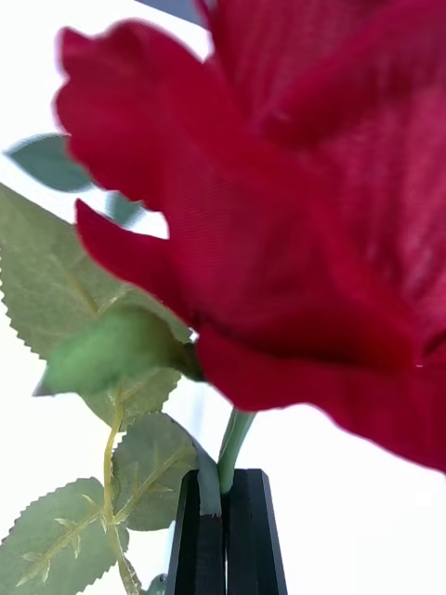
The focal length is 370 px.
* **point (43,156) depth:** 272 millimeters
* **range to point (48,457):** 287 millimeters
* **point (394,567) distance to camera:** 404 millimeters
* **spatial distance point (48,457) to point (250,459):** 175 millimeters
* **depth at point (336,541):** 373 millimeters
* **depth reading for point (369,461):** 380 millimeters
